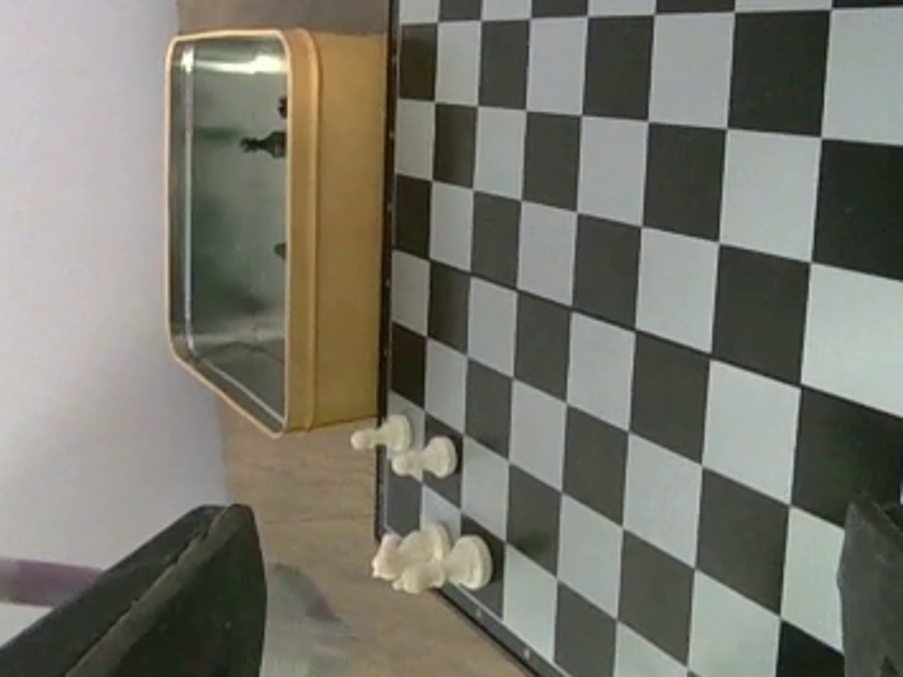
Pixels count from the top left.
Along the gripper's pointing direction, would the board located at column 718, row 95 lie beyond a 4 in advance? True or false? True.
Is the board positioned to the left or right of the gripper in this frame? Right.
